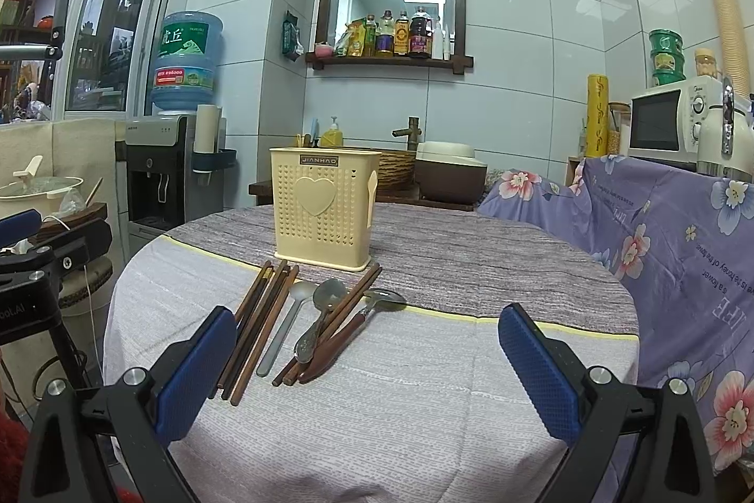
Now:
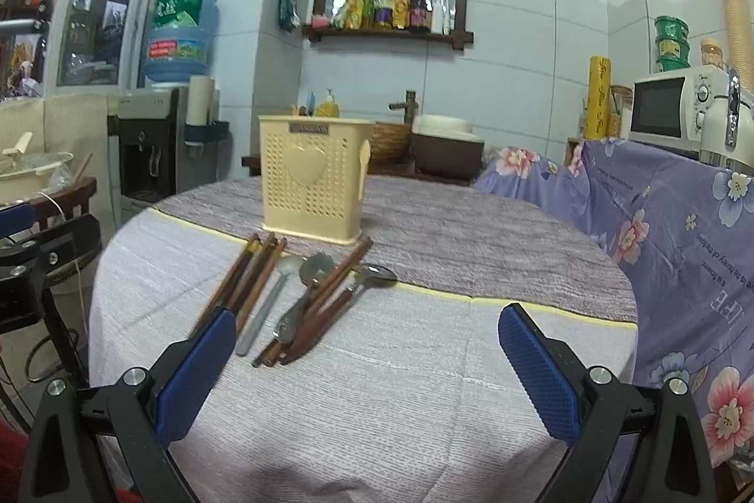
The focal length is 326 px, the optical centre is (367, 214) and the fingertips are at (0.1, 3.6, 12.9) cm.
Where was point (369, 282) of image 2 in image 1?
[380, 306]
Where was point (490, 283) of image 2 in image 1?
[495, 304]
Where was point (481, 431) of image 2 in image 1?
[489, 439]
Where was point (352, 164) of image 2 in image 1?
[360, 193]
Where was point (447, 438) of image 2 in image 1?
[457, 446]
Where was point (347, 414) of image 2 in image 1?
[364, 427]
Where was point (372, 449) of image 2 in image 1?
[389, 457]
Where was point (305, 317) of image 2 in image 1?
[320, 340]
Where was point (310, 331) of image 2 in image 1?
[326, 352]
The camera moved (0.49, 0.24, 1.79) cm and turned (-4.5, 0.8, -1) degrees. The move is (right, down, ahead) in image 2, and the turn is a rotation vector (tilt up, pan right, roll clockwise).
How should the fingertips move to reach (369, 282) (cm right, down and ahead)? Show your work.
In image 1: (380, 306)
Lens distortion: small
Without the rotation = (380, 306) rotated by (4.5, -0.8, 1) degrees = (374, 279)
Disparity in x = 374 - 369 = 5 px, too small to triangulate
Depth ≈ 32.2 cm
Right of the camera ≈ 0.3 cm
Down from the camera ≈ 6.9 cm
Offset = (right, down, depth) - fingertips = (0.3, 6.9, 32.2) - (0.1, 3.6, 12.9) = (0.2, 3.3, 19.3) cm
Between the fingers? no
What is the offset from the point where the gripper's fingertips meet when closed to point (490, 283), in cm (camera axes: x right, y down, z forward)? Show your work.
In image 1: (495, 304)
Lens distortion: small
Without the rotation = (495, 304) rotated by (4.5, -0.8, 1) degrees = (486, 279)
Disparity in x = 486 - 490 = -4 px, too small to triangulate
Depth ≈ 33.1 cm
Right of the camera ≈ 13.4 cm
Down from the camera ≈ 7.5 cm
Offset = (right, down, depth) - fingertips = (13.4, 7.5, 33.1) - (0.1, 3.6, 12.9) = (13.3, 3.9, 20.2) cm
Between the fingers? no
